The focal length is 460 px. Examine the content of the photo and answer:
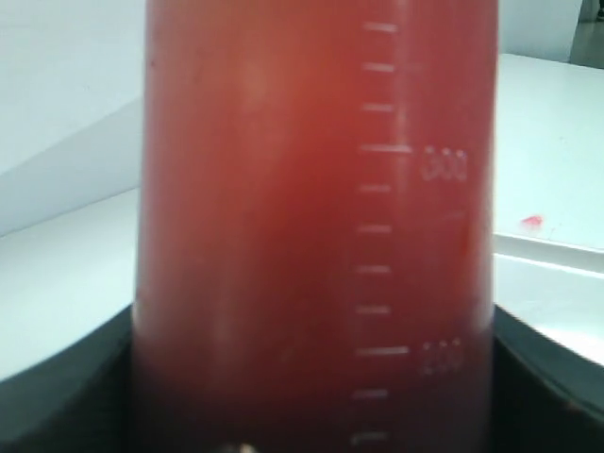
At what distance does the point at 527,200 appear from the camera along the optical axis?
15.90 inches

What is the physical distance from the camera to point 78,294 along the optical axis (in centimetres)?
32.0

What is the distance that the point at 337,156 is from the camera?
0.069m

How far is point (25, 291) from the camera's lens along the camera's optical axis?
0.325 m

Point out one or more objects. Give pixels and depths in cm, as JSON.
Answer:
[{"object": "bottle", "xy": [311, 237], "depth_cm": 6.9}]

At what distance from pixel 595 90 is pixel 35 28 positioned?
26.73 inches

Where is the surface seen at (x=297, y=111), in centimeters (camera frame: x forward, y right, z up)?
(6.8, 0.0, 1.4)

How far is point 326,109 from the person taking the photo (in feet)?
0.225

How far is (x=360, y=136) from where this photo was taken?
0.229 ft

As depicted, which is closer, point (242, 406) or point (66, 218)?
point (242, 406)

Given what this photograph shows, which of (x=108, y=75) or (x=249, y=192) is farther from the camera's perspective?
(x=108, y=75)

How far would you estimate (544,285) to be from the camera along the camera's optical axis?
1.006ft

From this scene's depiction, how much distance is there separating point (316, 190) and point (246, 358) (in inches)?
1.08

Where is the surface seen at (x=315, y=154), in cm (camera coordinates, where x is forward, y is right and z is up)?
(6.9, 0.2, 0.8)

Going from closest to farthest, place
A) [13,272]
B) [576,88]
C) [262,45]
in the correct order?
[262,45]
[13,272]
[576,88]

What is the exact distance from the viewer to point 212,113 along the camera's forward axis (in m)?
0.071

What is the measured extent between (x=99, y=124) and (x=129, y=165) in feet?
0.156

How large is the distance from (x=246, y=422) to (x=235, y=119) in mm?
46
